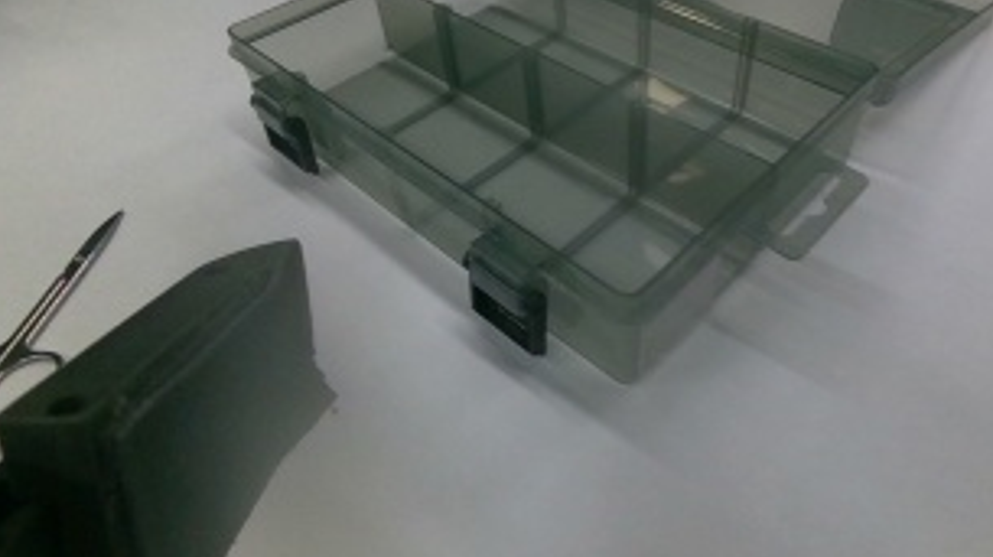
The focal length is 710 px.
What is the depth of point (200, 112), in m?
0.29
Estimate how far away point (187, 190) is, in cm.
25.8
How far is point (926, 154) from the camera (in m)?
0.26
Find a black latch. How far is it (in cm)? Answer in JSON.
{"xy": [503, 281], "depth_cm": 18.5}
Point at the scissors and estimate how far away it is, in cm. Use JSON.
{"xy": [11, 356], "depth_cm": 20.7}
